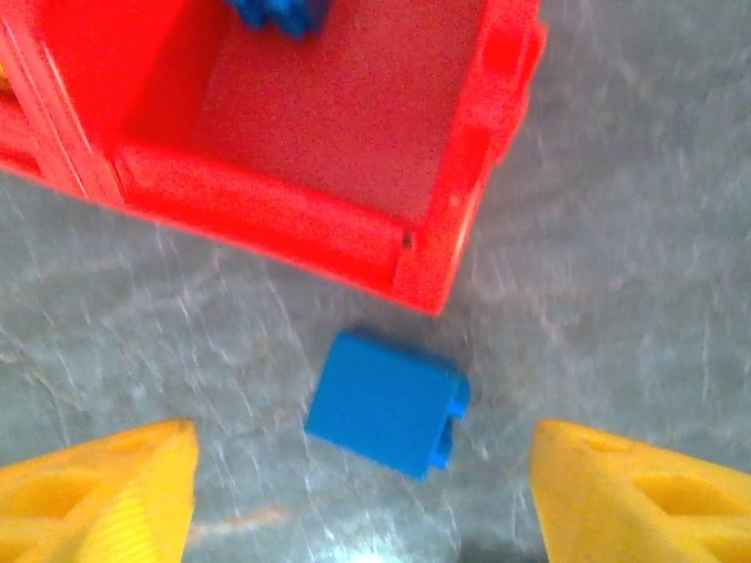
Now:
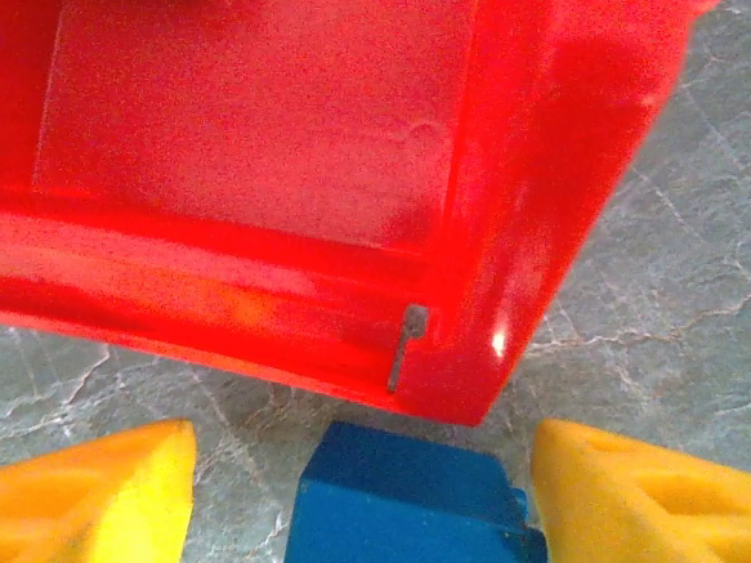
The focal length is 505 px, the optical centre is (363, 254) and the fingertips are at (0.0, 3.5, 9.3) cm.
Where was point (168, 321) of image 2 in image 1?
[267, 232]
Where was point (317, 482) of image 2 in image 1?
[343, 340]
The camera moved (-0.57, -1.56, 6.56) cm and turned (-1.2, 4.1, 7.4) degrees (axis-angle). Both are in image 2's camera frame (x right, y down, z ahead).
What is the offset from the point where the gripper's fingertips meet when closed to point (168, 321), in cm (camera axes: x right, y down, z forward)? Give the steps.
Match in image 1: (267, 232)
Lens distortion: small
With the camera's turn undone = (267, 232) rotated by (1.2, -4.1, -7.4) degrees = (226, 236)
Disparity in y = 236 - 321 = -85 px
Pixels from centre = 236 - 254 = -18 px
Depth = (focal length · move down - pixels from centre · move ahead) / disparity = (505 · (-1.56) - (-18) · 6.56) / (-85) = (-787.8 - (-118.08)) / (-85) = -669.72 / (-85) = 7.9 cm
Right of the camera = (x - centre x) · depth / focal length = (168 - 363) · 7.9 / 505 = -3.1 cm
Down from the camera = (y - centre y) · depth / focal length = (321 - 254) · 7.9 / 505 = 1.0 cm
From the fingertips = (right, down, depth) - fingertips = (-3.1, 1.0, 7.9) - (0.0, 3.5, 9.3) = (-3.1, -2.5, -1.4) cm
If I closed now, would that point be between the fingertips? no
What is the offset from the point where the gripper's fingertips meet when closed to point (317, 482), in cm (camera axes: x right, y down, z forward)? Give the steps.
Match in image 1: (343, 340)
Lens distortion: small
With the camera's turn undone = (343, 340) rotated by (1.2, -4.1, -7.4) degrees = (317, 334)
Disparity in y = 334 - 482 = -148 px
Pixels from centre = 334 - 254 = 80 px
Depth = (focal length · move down - pixels from centre · move ahead) / disparity = (505 · (-1.56) - 80 · 6.56) / (-148) = (-787.8 - 524.8) / (-148) = -1312.6 / (-148) = 8.9 cm
Right of the camera = (x - centre x) · depth / focal length = (317 - 363) · 8.9 / 505 = -0.8 cm
Down from the camera = (y - centre y) · depth / focal length = (482 - 254) · 8.9 / 505 = 4.0 cm
From the fingertips = (right, down, depth) - fingertips = (-0.8, 4.0, 8.9) - (0.0, 3.5, 9.3) = (-0.8, 0.5, -0.4) cm
If I closed now, would that point be between the fingertips? yes
